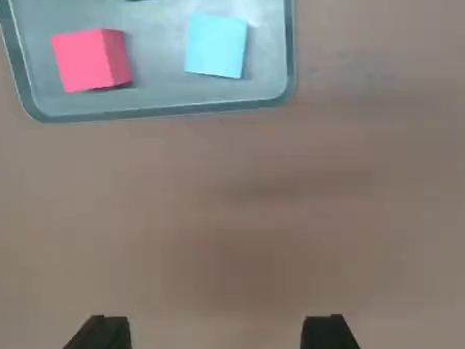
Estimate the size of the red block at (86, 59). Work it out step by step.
True span: about 7.7 cm
Opposite edges: (58, 64), (126, 54)
Apparent span = sqrt((126 - 58)^2 + (64 - 54)^2) = 69 px
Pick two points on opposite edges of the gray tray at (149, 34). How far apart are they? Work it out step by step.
True span: about 35.0 cm
Opposite edges: (3, 34), (292, 34)
Apparent span = 292 - 3 = 289 px
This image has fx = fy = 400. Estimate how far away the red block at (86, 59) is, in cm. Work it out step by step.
Distance = focal length * true span / apparent span = 400 * 7.7 / 69 = 44.6 cm
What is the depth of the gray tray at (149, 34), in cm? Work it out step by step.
Distance = focal length * true span / apparent span = 400 * 35.0 / 289 = 48.4 cm
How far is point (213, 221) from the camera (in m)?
0.557
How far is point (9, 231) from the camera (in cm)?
58.1
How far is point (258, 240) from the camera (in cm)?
56.3
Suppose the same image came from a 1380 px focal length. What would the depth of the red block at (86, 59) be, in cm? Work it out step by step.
Distance = focal length * true span / apparent span = 1380 * 7.7 / 69 = 154.0 cm
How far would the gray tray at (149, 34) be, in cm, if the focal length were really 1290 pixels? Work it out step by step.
Distance = focal length * true span / apparent span = 1290 * 35.0 / 289 = 156.2 cm
